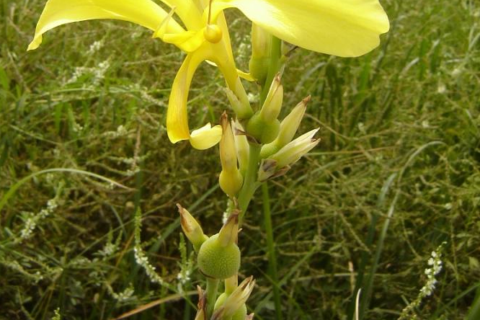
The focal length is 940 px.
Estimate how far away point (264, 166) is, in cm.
43.6
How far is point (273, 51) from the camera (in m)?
0.437
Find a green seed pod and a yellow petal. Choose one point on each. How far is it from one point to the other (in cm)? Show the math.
Green seed pod: pixel (218, 258), depth ≈ 42.1 cm
Yellow petal: pixel (309, 6), depth ≈ 38.3 cm
Gap across the image ≈ 11.8 cm
Depth gap = 42.1 - 38.3 = 3.8 cm
Total distance = sqrt(gap across the image^2 + depth gap^2) = sqrt(11.8^2 + 3.8^2) = 12.4 cm
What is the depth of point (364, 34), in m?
0.373
